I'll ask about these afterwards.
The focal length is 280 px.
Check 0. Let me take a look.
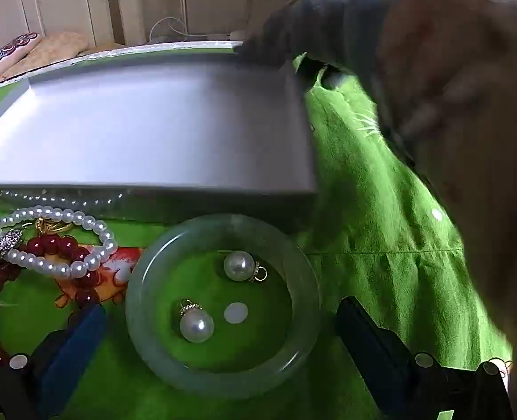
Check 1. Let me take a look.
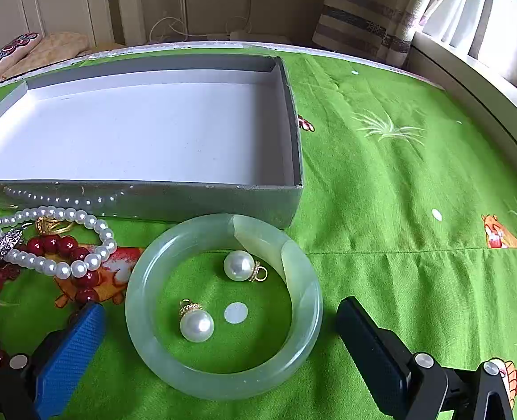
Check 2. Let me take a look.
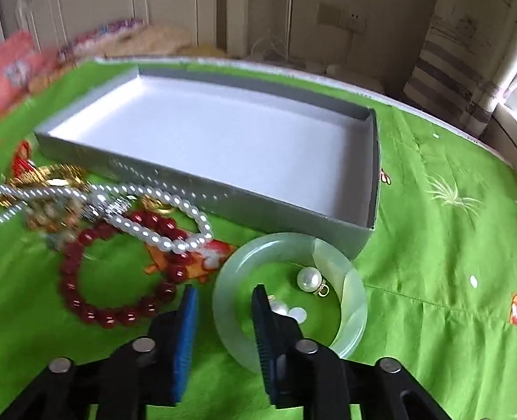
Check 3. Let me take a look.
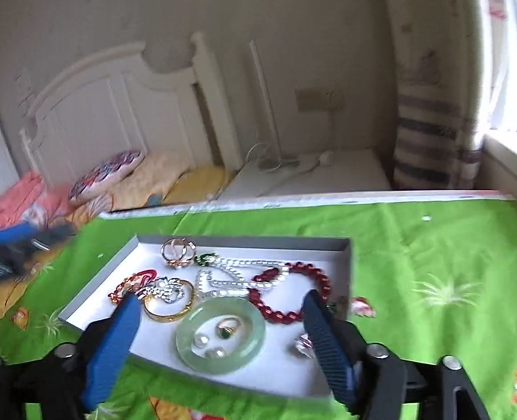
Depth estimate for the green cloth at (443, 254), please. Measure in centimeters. 25.8 centimetres.
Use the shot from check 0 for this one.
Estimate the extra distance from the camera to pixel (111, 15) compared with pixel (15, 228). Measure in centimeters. 59.9 centimetres.
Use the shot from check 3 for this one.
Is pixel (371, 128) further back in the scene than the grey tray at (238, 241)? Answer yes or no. Yes.
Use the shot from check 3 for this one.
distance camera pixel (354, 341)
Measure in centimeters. 7.9 centimetres.
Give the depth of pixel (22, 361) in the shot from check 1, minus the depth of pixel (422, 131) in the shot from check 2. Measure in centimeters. -26.1 centimetres.
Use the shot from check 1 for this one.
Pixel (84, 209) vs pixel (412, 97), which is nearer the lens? Pixel (84, 209).
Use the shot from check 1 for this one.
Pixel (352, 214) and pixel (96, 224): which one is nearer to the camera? Pixel (96, 224).
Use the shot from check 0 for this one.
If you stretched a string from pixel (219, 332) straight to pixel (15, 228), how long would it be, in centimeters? 14.1 centimetres.
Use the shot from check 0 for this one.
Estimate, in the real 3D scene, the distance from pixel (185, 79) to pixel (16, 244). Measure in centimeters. 20.4 centimetres.
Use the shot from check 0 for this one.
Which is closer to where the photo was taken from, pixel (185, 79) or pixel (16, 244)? Pixel (16, 244).
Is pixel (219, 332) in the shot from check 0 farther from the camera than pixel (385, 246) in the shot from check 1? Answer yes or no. No.
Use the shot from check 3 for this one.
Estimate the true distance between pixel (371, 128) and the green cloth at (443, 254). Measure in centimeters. 80.2 centimetres.
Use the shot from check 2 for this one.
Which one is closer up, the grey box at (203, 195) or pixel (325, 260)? Pixel (325, 260).
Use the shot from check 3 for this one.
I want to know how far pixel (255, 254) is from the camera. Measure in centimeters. 31.3 centimetres.
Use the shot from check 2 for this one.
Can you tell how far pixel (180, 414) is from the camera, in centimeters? 9.5 centimetres.
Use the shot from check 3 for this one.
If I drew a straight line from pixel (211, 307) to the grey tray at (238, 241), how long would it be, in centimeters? 9.6 centimetres.
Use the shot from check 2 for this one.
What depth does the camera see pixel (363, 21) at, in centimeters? 76.5 centimetres.
